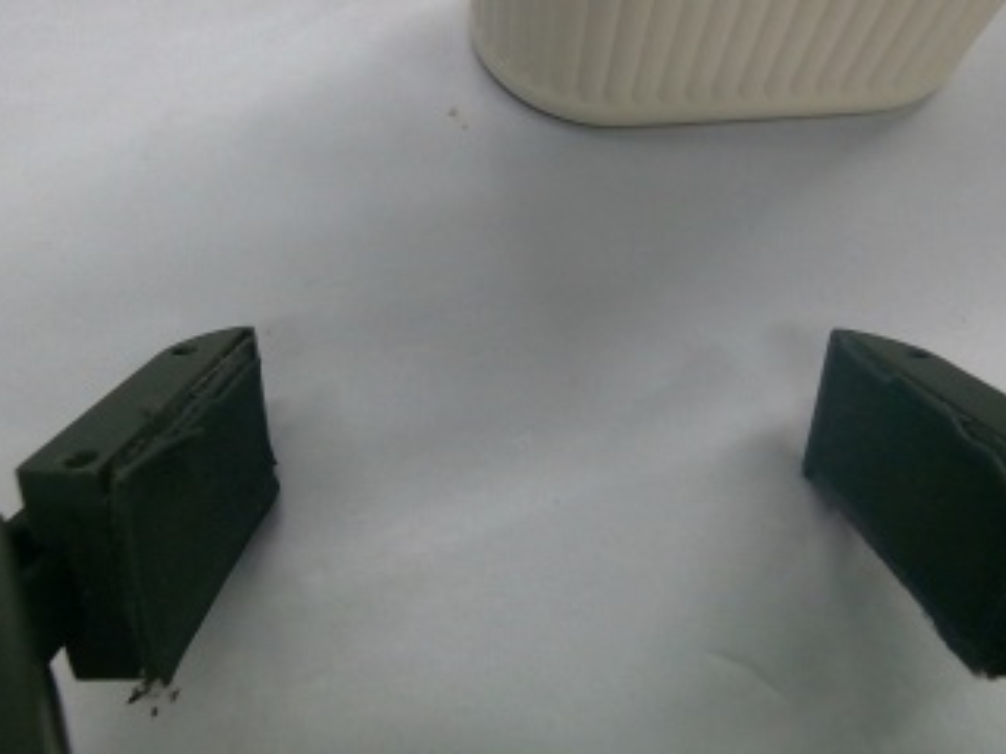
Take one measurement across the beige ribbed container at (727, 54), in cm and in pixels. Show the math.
True span ≈ 9.0 cm
Opposite edges: (482, 62), (957, 62)
Span in pixels = 957 - 482 = 475 px
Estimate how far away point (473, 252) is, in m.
0.12
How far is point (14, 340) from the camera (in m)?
0.11
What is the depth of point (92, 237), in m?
0.12
